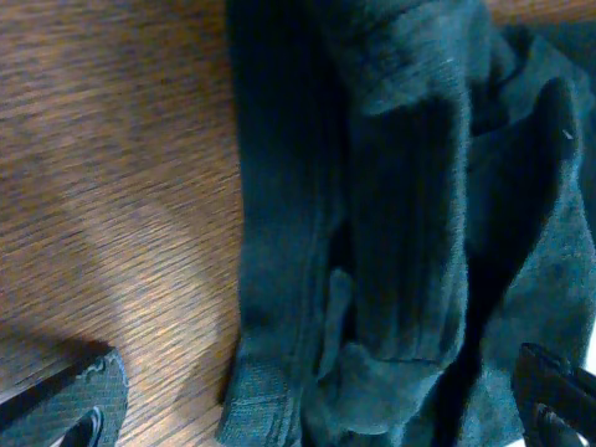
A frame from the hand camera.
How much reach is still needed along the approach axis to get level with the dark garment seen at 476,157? About 4.9 cm
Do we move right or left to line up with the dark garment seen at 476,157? Right
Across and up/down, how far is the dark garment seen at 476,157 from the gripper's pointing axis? 4.8 cm to the right; 3.7 cm up
